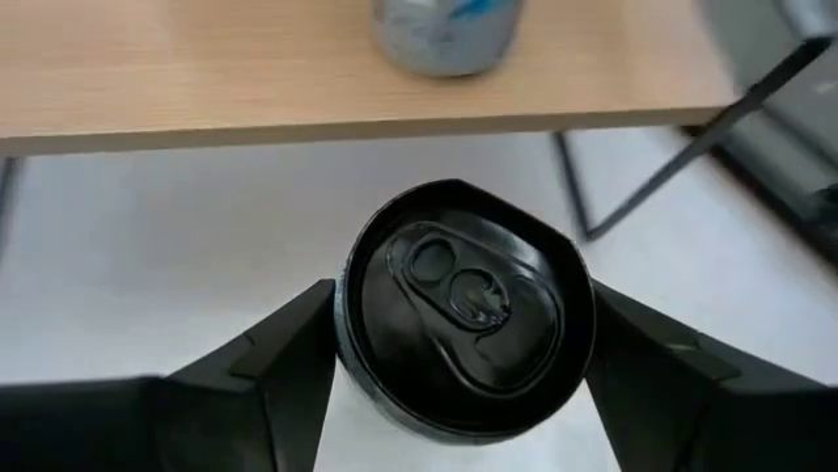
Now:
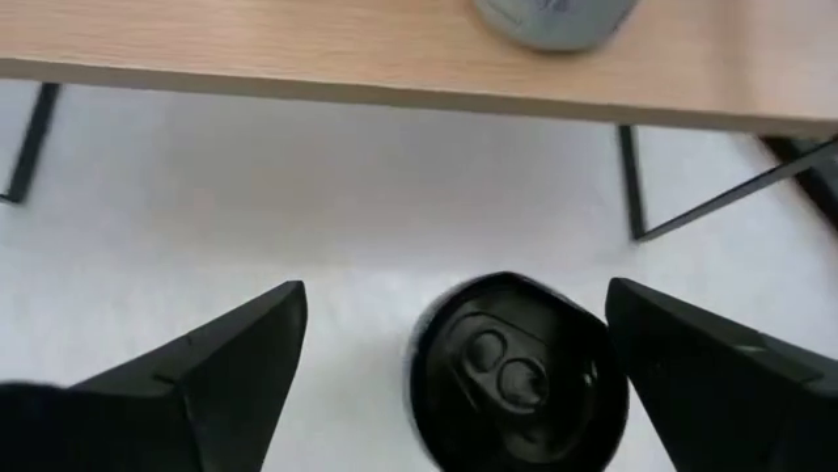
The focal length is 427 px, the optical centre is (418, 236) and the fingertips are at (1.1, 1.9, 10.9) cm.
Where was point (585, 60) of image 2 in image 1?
[483, 81]
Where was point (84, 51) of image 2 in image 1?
[29, 126]
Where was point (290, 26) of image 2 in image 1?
[217, 82]
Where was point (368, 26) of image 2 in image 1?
[291, 74]
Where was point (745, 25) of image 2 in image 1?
[621, 36]
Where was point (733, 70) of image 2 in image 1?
[616, 73]
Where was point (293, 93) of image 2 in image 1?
[231, 139]
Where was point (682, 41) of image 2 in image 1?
[568, 54]
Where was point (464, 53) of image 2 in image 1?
[378, 87]
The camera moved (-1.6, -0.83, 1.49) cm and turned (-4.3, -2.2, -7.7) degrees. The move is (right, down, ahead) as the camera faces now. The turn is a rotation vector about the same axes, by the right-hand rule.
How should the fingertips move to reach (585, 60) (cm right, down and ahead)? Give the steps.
Same point in image 1: (483, 81)
Lens distortion: small
Corrected for the turn = (483, 81) rotated by (4.3, 2.2, 7.7) degrees = (525, 54)
Shift in x = 525 − 585 = -60 px
Pixels from centre = 525 − 418 = 107 px
Depth = (focal length × move right − pixels from centre × move ahead) / shift = (427 × (-1.6) − 107 × 1.49) / (-60) = (-683.2 − 159.43) / (-60) = -842.63 / (-60) = 14.0 cm
Right of the camera = (x − centre x) × depth / focal length = (585 − 418) × 14.0 / 427 = 5.5 cm
Down from the camera = (y − centre y) × depth / focal length = (60 − 236) × 14.0 / 427 = -5.8 cm
From the fingertips = (right, down, depth) − fingertips = (5.5, -5.8, 14.0) − (1.1, 1.9, 10.9) = (4.4, -7.7, 3.1) cm
Between the fingers? no
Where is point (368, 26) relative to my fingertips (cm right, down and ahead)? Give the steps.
Same point in image 1: (291, 74)
Lens distortion: small
Corrected for the turn = (291, 74) rotated by (4.3, 2.2, 7.7) degrees = (330, 23)
Shift in x = 330 − 368 = -38 px
Pixels from centre = 330 − 418 = -88 px
Depth = (focal length × move right − pixels from centre × move ahead) / shift = (427 × (-1.6) − (-88) × 1.49) / (-38) = (-683.2 − (-131.12)) / (-38) = -552.08 / (-38) = 14.5 cm
Right of the camera = (x − centre x) × depth / focal length = (368 − 418) × 14.5 / 427 = -1.7 cm
Down from the camera = (y − centre y) × depth / focal length = (26 − 236) × 14.5 / 427 = -7.1 cm
From the fingertips = (right, down, depth) − fingertips = (-1.7, -7.1, 14.5) − (1.1, 1.9, 10.9) = (-2.8, -9.0, 3.6) cm
Between the fingers? no
